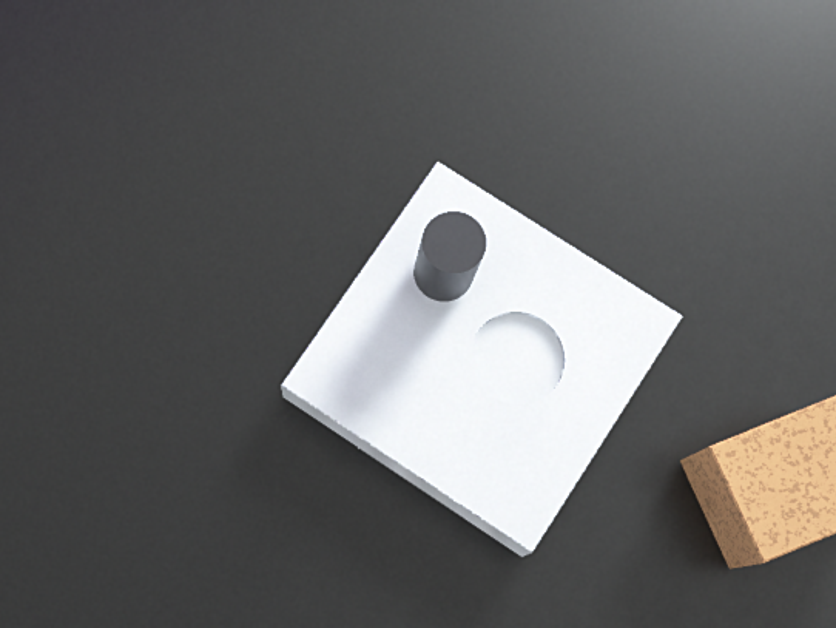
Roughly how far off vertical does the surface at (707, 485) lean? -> approximately 0°
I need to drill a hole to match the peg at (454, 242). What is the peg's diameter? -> approximately 2.7 cm
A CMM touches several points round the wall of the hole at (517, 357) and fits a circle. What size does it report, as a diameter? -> approximately 4.2 cm
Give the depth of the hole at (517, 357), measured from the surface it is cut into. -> approximately 0.4 cm
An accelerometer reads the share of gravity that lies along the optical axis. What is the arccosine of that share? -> approximately 15°
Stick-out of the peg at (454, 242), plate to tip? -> approximately 4.4 cm
